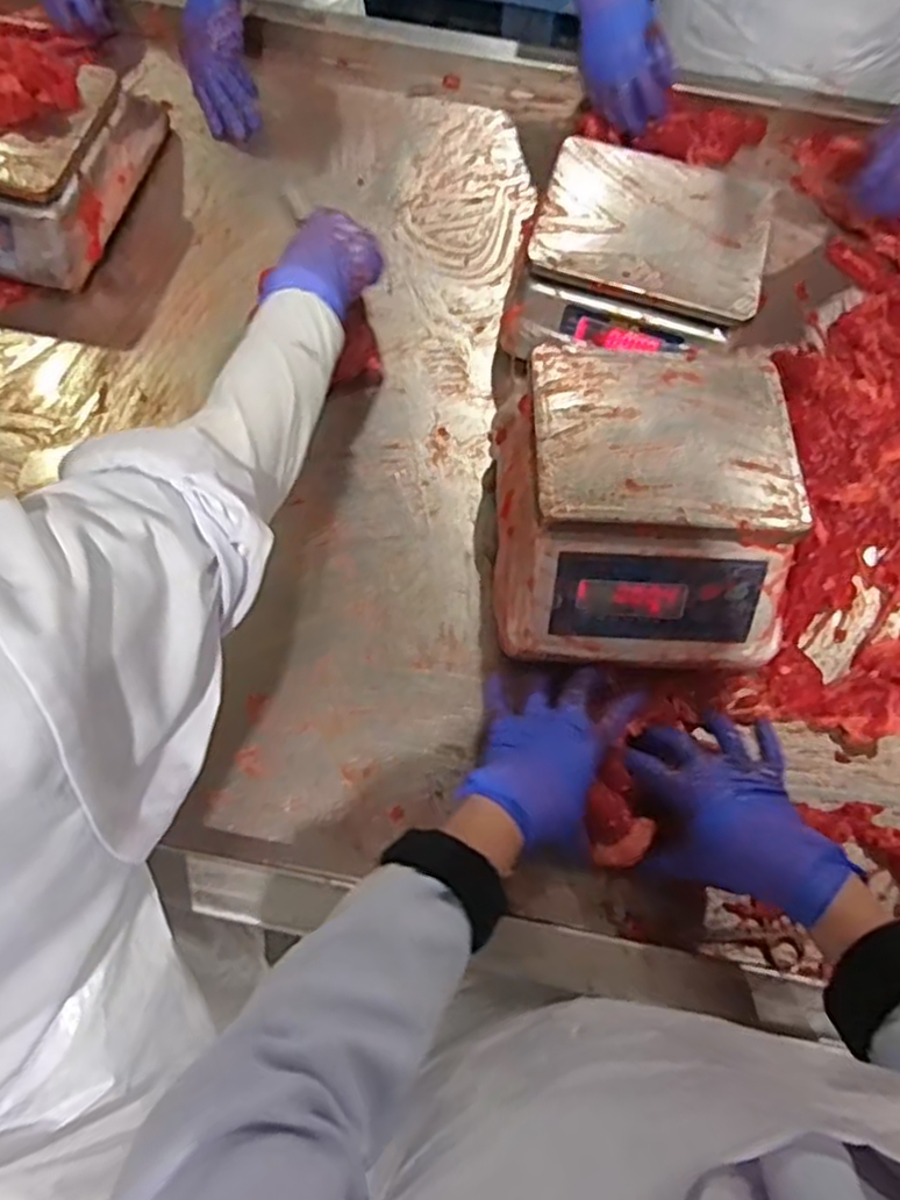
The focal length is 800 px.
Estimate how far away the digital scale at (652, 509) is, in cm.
65.9
